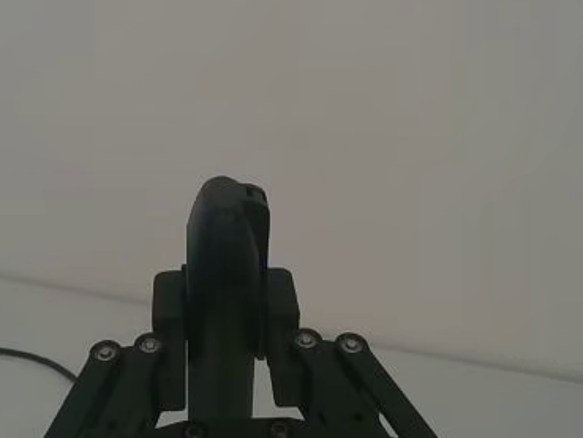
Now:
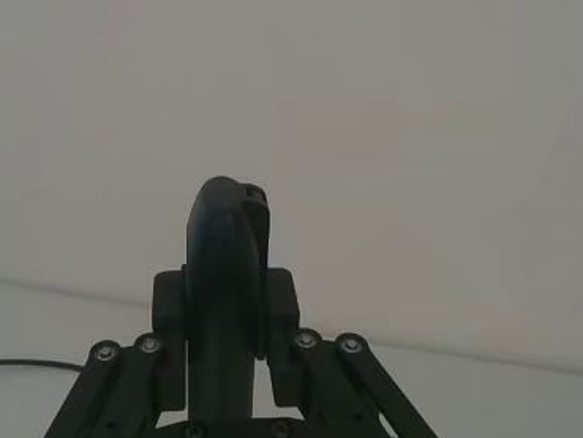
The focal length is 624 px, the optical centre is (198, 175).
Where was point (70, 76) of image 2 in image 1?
[40, 54]
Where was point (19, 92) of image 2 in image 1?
out of view
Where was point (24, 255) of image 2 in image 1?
out of view
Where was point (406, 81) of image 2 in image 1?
[386, 76]
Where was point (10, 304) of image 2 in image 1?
out of view
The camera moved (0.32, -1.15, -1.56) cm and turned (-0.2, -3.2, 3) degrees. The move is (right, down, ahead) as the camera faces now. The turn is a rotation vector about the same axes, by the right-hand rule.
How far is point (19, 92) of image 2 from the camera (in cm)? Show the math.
Match in image 1: out of view, so can't triangulate
Depth by eye ≈ 57.7 cm
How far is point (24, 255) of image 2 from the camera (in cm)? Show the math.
Match in image 1: out of view, so can't triangulate
Depth by eye ≈ 65.5 cm
